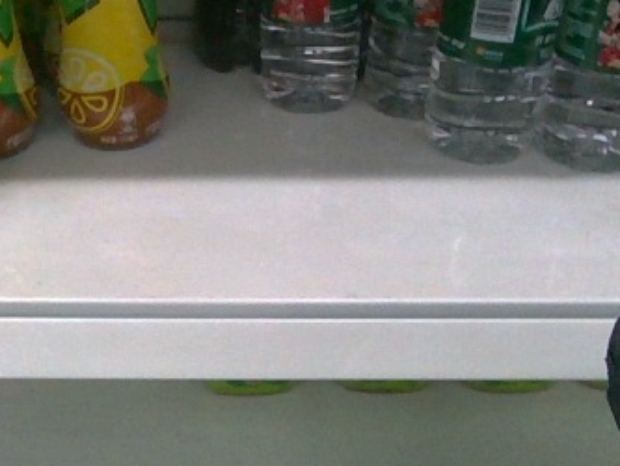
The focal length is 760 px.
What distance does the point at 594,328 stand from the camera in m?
0.347

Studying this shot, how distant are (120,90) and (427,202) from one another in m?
0.182

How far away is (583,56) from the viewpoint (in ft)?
1.367

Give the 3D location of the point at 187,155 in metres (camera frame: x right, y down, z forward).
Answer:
(-0.074, -0.046, 0.440)

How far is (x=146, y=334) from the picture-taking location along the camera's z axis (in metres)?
0.325

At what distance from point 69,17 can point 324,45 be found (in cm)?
16.1

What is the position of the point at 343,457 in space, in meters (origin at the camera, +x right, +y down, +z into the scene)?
(0.023, 0.170, 0.579)

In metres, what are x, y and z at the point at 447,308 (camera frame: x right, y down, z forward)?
(0.060, 0.033, 0.343)

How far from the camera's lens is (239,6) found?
511mm

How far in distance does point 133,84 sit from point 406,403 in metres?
0.355

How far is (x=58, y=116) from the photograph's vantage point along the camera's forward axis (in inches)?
18.74

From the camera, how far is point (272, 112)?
49.8 centimetres

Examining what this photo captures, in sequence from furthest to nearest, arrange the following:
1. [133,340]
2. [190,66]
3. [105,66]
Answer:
[190,66], [105,66], [133,340]

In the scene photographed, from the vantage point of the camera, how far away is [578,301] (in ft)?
1.143

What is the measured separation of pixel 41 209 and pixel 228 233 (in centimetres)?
10.1

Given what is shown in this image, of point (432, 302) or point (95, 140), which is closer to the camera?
point (432, 302)

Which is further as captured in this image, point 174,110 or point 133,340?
point 174,110

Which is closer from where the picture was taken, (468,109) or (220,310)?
(220,310)

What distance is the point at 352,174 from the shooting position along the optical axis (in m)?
0.434

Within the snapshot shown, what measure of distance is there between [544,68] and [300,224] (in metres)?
0.164

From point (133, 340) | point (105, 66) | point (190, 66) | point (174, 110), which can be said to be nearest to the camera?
point (133, 340)

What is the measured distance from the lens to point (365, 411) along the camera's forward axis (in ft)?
2.027

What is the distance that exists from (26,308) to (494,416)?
1.382 ft
